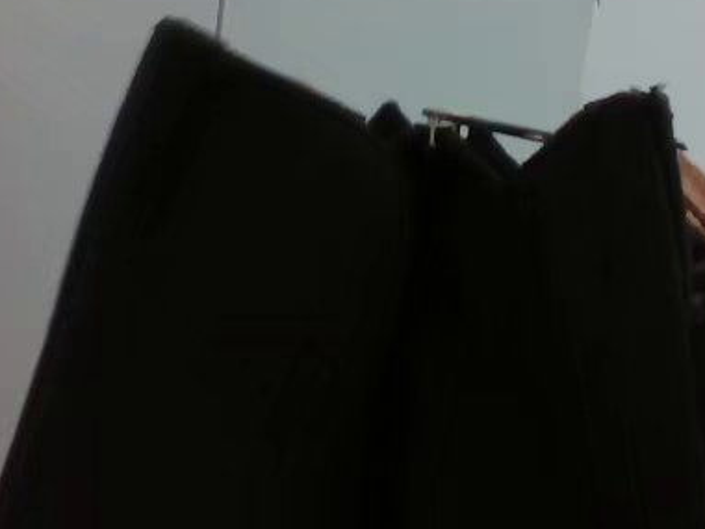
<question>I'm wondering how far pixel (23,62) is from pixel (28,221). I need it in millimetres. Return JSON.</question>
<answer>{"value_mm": 74}</answer>
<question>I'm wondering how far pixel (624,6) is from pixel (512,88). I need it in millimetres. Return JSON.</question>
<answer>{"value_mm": 132}</answer>
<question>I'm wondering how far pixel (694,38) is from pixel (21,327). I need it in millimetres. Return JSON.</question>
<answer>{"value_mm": 559}</answer>
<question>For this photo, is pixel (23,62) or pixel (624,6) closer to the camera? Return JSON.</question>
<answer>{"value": "pixel (23,62)"}</answer>
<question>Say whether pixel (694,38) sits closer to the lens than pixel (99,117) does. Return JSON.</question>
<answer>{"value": false}</answer>
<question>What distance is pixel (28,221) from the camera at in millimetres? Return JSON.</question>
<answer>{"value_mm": 518}</answer>
